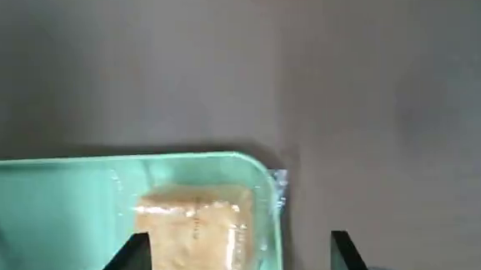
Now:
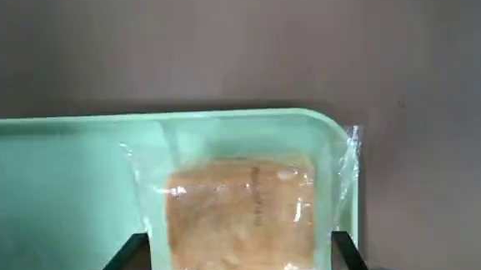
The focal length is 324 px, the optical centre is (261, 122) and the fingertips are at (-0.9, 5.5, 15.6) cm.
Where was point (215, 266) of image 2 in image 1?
[167, 266]
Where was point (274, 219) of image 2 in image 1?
[210, 235]
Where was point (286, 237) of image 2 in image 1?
[217, 248]
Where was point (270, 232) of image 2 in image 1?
[206, 243]
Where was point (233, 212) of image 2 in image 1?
[182, 228]
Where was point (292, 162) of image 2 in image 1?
[227, 192]
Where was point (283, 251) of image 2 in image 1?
[214, 258]
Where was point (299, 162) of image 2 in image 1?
[233, 192]
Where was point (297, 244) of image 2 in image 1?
[224, 254]
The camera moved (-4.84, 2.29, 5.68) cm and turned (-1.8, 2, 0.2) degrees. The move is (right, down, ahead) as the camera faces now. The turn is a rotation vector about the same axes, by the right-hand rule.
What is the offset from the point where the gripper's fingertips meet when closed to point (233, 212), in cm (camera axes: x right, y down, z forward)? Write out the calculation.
Match in image 1: (182, 228)
Lens distortion: small
Corrected for the turn = (182, 228) rotated by (1.8, -2, -0.2) degrees = (171, 218)
Disparity in x = 171 - 233 = -62 px
Pixels from centre = 171 - 261 = -90 px
Depth = (focal length * move right - pixels from centre * move ahead) / disparity = (324 * (-4.84) - (-90) * 5.68) / (-62) = (-1568.16 - (-511.2)) / (-62) = -1056.96 / (-62) = 17.0 cm
Right of the camera = (x - centre x) * depth / focal length = (233 - 261) * 17.0 / 324 = -1.5 cm
Down from the camera = (y - centre y) * depth / focal length = (212 - 122) * 17.0 / 324 = 4.7 cm
Offset = (right, down, depth) - fingertips = (-1.5, 4.7, 17.0) - (-0.9, 5.5, 15.6) = (-0.6, -0.8, 1.4) cm
Between the fingers? no
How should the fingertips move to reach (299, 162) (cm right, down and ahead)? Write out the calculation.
Match in image 1: (233, 192)
Lens distortion: small
Corrected for the turn = (233, 192) rotated by (1.8, -2, -0.2) degrees = (222, 182)
Disparity in x = 222 - 299 = -77 px
Pixels from centre = 222 - 261 = -39 px
Depth = (focal length * move right - pixels from centre * move ahead) / disparity = (324 * (-4.84) - (-39) * 5.68) / (-77) = (-1568.16 - (-221.52)) / (-77) = -1346.64 / (-77) = 17.5 cm
Right of the camera = (x - centre x) * depth / focal length = (299 - 261) * 17.5 / 324 = 2.1 cm
Down from the camera = (y - centre y) * depth / focal length = (162 - 122) * 17.5 / 324 = 2.2 cm
Offset = (right, down, depth) - fingertips = (2.1, 2.2, 17.5) - (-0.9, 5.5, 15.6) = (3.0, -3.3, 1.9) cm
Between the fingers? no
